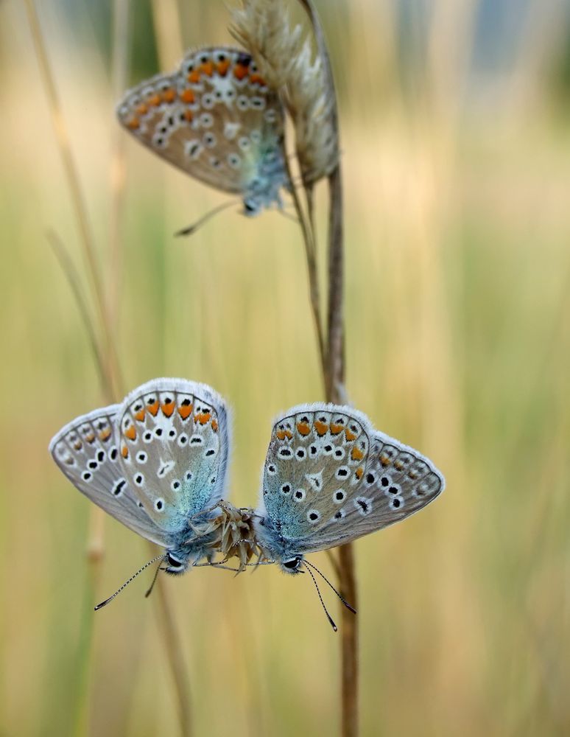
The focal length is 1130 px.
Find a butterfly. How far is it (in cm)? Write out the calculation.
Pixel: (157, 467)
Endpoints: (104, 407), (235, 551)
Span in the image = sqrt((235 - 104)^2 + (551 - 407)^2) = 195 px
True span ≈ 1.9 cm
Distance from the camera = focal length * true span / span in the image = 1130 * 1.9 / 195 = 11.0 cm
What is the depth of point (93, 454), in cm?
10.9
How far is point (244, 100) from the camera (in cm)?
12.2
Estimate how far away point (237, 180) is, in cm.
13.4
